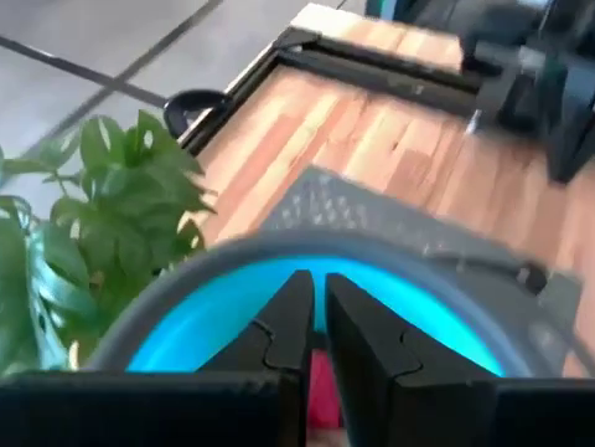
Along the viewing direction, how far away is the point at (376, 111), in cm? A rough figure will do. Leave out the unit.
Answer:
59
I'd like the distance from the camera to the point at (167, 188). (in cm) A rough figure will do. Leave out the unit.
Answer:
25
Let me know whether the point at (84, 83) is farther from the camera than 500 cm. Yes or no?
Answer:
no
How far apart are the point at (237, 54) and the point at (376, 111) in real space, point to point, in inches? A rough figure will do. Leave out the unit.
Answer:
75
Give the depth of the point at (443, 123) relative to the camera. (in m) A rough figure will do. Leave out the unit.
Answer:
0.57
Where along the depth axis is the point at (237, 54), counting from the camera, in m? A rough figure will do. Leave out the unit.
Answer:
2.26
